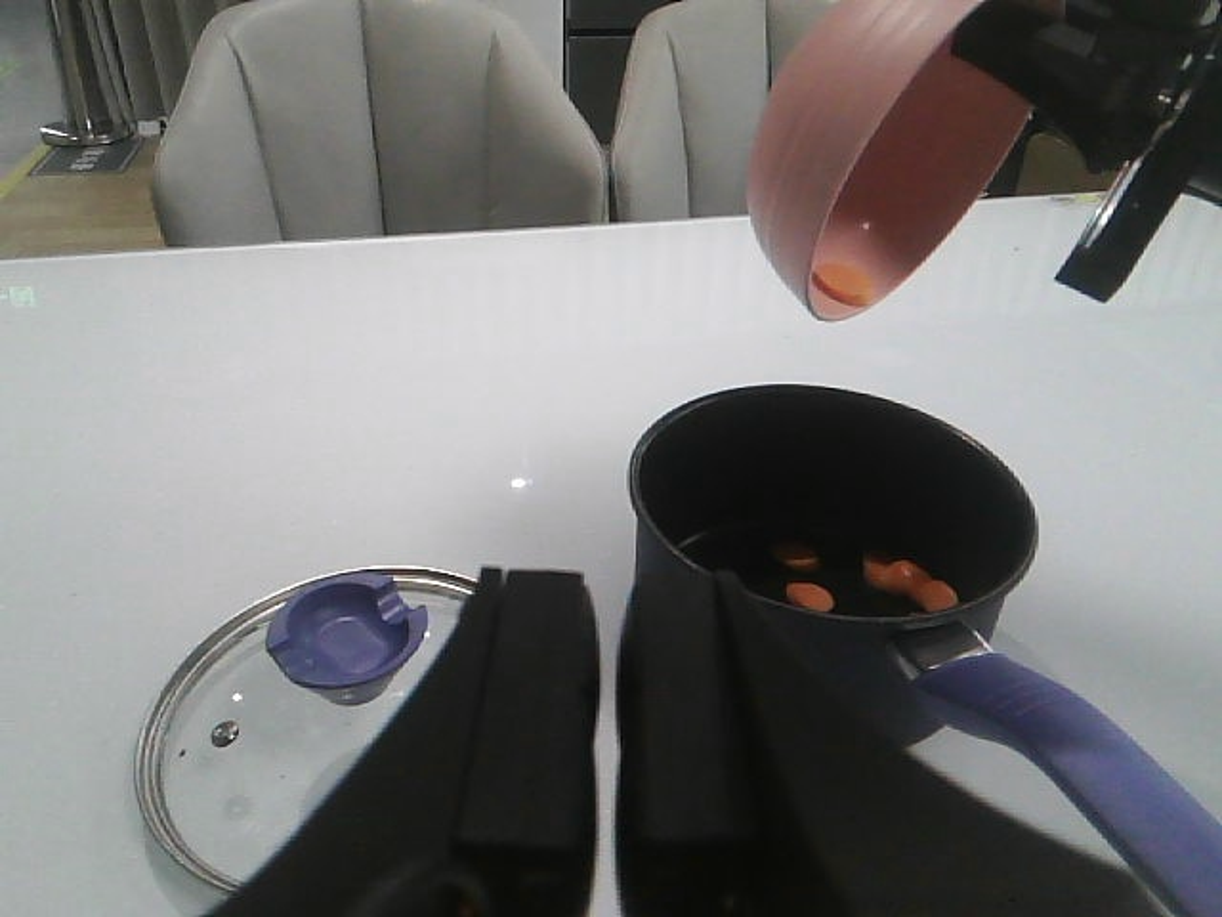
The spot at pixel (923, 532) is 1.4 inches above the work surface.
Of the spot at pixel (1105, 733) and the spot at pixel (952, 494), the spot at pixel (1105, 733) is higher.
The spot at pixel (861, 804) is 10.5 inches above the work surface.
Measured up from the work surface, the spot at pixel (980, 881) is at 10.6 inches.
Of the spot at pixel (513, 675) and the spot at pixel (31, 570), the spot at pixel (31, 570) is lower.
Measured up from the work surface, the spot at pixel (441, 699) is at 10.2 inches.
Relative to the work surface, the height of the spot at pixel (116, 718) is 0.0 inches.
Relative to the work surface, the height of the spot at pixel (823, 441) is 2.5 inches.
